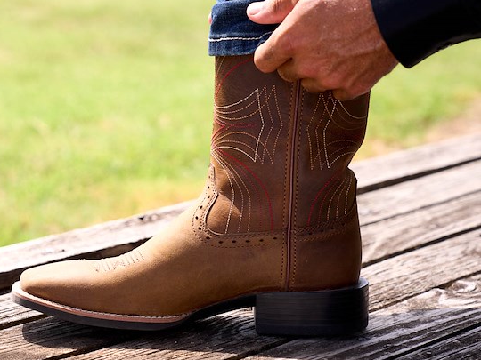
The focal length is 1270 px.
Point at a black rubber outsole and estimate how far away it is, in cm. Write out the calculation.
Location: (265, 313)
Edge pixels: (17, 302), (367, 310)
Apparent size = √((367 − 17)² + (310 − 302)²) = 350 px
Real size ≈ 30.5 cm
Depth = focal length × real size ÷ apparent size = 1270 × 30.5 ÷ 350 = 110.7 cm
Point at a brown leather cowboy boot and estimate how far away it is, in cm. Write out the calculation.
Location: (242, 226)
Edge pixels: (93, 324), (365, 124)
Apparent size = √((365 − 93)² + (324 − 124)²) = 338 px
Real size ≈ 29.5 cm
Depth = focal length × real size ÷ apparent size = 1270 × 29.5 ÷ 338 = 110.8 cm
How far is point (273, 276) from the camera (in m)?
1.105
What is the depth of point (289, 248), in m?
1.101
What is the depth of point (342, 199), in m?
1.111
